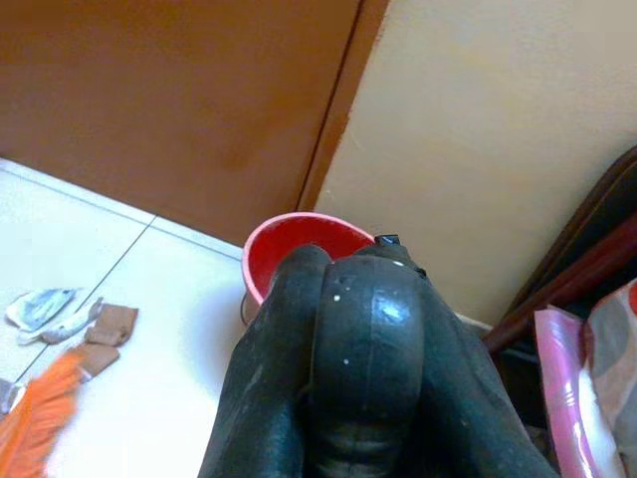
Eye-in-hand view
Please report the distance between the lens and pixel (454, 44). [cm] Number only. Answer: 58.9
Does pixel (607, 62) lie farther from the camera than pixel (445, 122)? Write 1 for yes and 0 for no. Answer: 0
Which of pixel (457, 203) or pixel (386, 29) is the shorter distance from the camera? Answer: pixel (386, 29)
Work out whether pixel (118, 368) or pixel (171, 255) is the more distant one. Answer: pixel (171, 255)
